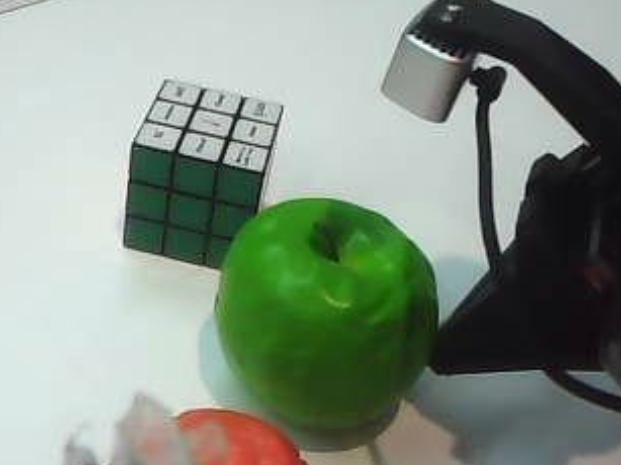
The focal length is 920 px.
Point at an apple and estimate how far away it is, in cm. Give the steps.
Location: (326, 298)
Edges: (303, 427), (348, 203)
Apparent span = sqrt((348 - 303)^2 + (427 - 203)^2) = 228 px
Real span: about 8.0 cm
Depth = focal length * real span / apparent span = 920 * 8.0 / 228 = 32.3 cm
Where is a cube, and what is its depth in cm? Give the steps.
Location: (205, 138)
Edges: (176, 257), (216, 90)
Apparent span = sqrt((216 - 176)^2 + (257 - 90)^2) = 172 px
Real span: about 7.8 cm
Depth = focal length * real span / apparent span = 920 * 7.8 / 172 = 41.7 cm
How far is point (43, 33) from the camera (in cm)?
56.2
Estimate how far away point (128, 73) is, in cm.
53.5
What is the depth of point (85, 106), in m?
0.502
